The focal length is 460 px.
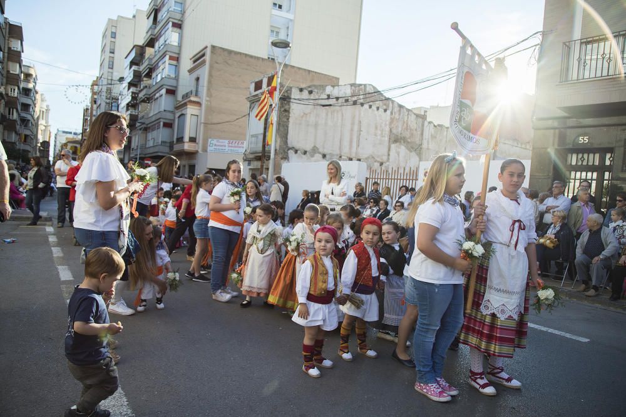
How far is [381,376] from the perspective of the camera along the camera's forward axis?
165 inches

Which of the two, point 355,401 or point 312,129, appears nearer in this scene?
point 355,401

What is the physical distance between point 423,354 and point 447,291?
1.96 ft

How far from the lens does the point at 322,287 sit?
165 inches

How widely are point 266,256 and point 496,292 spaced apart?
325 cm

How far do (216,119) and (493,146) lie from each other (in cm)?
3539

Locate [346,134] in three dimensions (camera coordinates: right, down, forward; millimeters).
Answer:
(2133, -4743, 29031)

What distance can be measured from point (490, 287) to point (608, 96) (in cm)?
1130

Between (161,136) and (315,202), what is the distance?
31.8 m

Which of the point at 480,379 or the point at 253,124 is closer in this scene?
the point at 480,379

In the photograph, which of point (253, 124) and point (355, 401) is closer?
point (355, 401)

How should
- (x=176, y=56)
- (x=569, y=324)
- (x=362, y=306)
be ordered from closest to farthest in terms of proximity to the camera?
(x=362, y=306) → (x=569, y=324) → (x=176, y=56)

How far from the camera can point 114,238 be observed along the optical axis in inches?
157

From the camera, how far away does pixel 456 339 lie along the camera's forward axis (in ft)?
16.6

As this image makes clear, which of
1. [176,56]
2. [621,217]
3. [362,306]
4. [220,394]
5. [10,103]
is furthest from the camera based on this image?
[10,103]

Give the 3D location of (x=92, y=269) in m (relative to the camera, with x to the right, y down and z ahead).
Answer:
(-1.39, 0.39, 2.88)

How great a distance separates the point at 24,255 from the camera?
8.59m

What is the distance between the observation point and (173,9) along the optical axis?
139 ft

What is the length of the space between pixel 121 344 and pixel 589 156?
13.3 meters

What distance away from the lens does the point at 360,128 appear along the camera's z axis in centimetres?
2920

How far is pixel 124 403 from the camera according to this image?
132 inches

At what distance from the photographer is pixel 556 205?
35.8 ft

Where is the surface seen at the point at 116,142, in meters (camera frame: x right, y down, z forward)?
(-1.72, -0.58, 3.99)
